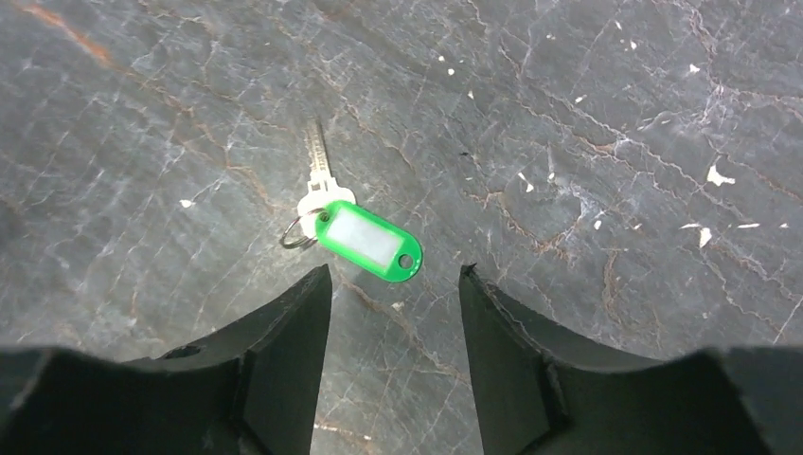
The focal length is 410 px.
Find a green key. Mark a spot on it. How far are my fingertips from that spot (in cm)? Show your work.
Where the fingertips would meet: at (395, 275), depth: about 15.0 cm
Green key: at (361, 237), depth: about 17.3 cm
Ahead = object depth - fingertip depth = 17.3 - 15.0 = 2.3 cm
Right of the fingertips: about -1.5 cm
Down from the fingertips: about -1.3 cm
Distance = sqrt(ahead^2 + right^2 + down^2) = sqrt(2.3^2 + (-1.5)^2 + (-1.3)^2) = 3.0 cm
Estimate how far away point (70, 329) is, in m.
0.185
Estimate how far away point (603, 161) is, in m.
0.169
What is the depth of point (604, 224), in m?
0.167
